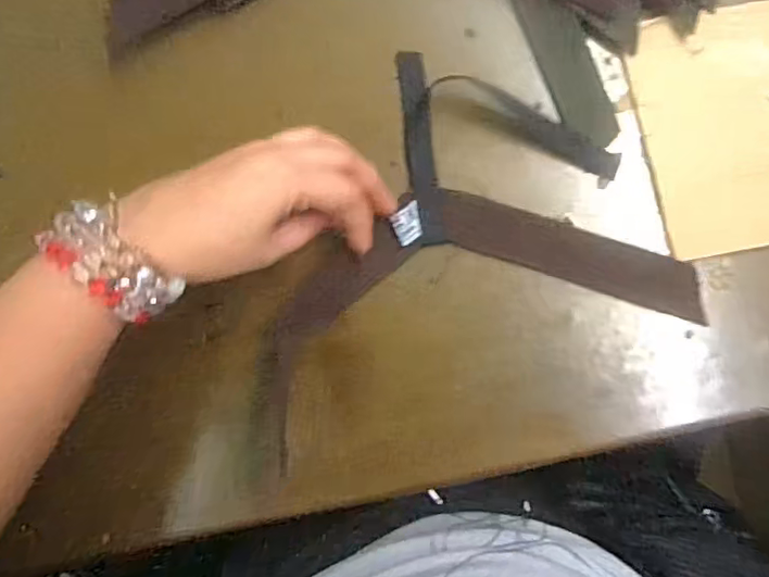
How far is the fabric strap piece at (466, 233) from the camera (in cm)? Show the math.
Endpoints: (258, 427), (697, 271)
Actual size ~ 28.5 cm
Apparent size = sqrt((697 - 258)**2 + (427 - 271)**2) = 466 px
Focal length ~ 610 px
Depth = focal length * actual size / apparent size = 610 * 28.5 / 466 = 37.3 cm
